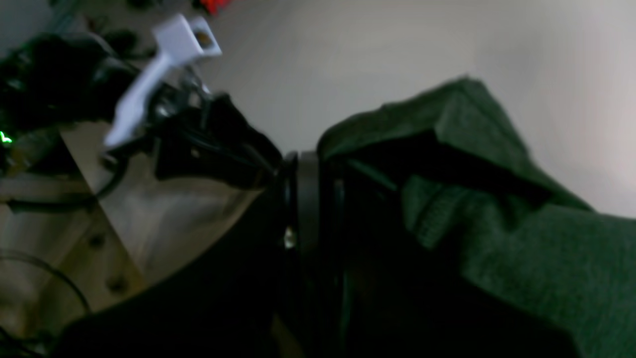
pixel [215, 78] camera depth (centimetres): 33.9
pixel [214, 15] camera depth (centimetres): 38.5
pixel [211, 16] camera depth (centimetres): 38.7
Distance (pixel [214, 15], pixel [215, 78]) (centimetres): 11.8
